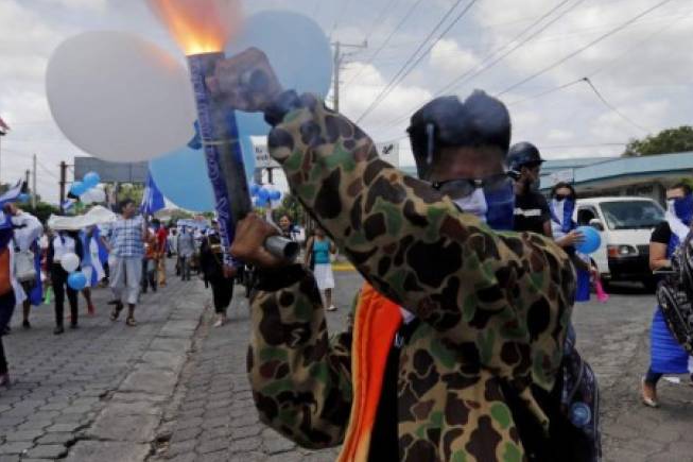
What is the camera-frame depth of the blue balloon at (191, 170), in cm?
228.9
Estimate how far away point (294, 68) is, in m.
1.718
